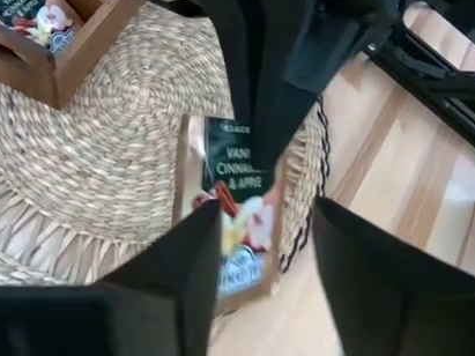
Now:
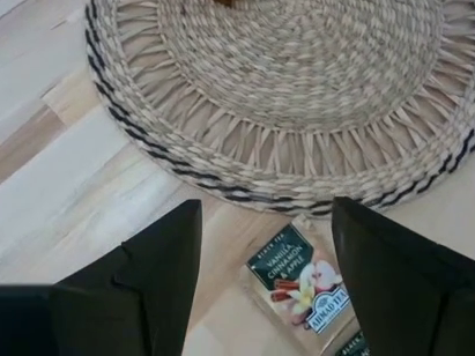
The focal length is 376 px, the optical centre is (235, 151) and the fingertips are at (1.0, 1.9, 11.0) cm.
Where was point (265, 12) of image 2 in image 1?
[107, 109]
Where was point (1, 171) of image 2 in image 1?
out of view
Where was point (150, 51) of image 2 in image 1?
out of view
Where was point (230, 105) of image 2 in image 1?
[65, 217]
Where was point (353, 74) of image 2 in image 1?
[196, 176]
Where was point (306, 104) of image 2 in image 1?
[150, 212]
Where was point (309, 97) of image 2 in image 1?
[152, 204]
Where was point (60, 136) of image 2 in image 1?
out of view
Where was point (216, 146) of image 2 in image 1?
[47, 267]
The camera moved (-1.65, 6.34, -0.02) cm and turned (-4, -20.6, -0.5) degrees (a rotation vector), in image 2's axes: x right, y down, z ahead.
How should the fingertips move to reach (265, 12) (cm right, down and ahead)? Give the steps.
Same point in image 1: (107, 109)
Lens distortion: small
With the camera's turn undone = (107, 109) rotated by (4, 20.6, 0.5) degrees = (247, 84)
Shift in y = 84 - 12 = 72 px
Pixels from centre = 84 - 151 = -67 px
Depth = (focal length × move down - pixels from centre × move ahead) / shift = (376 × 6.34 - (-67) × (-0.02)) / 72 = (2383.84 - 1.34) / 72 = 2382.5 / 72 = 33.1 cm
Right of the camera = (x - centre x) × depth / focal length = (265 - 235) × 33.1 / 376 = 2.6 cm
Down from the camera = (y - centre y) × depth / focal length = (12 - 151) × 33.1 / 376 = -12.2 cm
From the fingertips = (right, down, depth) - fingertips = (2.6, -12.2, 33.1) - (1.0, 1.9, 11.0) = (1.6, -14.1, 22.1) cm
Between the fingers? no
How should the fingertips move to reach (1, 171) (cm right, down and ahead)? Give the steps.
Same point in image 1: out of view, so can't triangulate
Depth by eye ≈ 28.3 cm
Right of the camera ≈ -17.8 cm
Down from the camera ≈ 1.5 cm
From the fingertips = (right, down, depth) - fingertips = (-17.8, 1.5, 28.3) - (1.0, 1.9, 11.0) = (-18.8, -0.4, 17.3) cm
Between the fingers? no
